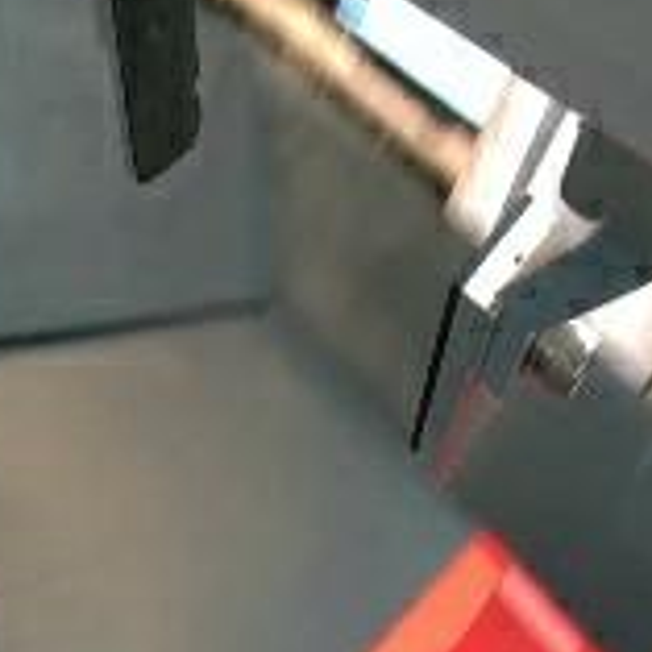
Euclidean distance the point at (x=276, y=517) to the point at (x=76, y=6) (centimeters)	32.1
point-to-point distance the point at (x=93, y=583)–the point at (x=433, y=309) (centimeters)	35.2
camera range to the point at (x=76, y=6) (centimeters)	48.2
